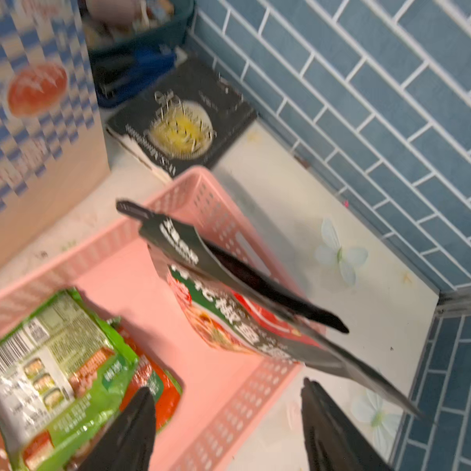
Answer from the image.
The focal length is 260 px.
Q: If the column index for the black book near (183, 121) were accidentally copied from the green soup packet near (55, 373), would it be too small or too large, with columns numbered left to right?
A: too small
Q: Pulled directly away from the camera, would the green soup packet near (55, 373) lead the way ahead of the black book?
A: no
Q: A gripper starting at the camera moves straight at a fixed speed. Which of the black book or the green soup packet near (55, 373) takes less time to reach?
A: the green soup packet
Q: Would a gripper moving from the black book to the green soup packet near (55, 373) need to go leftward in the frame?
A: yes
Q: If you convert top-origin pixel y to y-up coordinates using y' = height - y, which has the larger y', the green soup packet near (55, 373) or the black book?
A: the black book
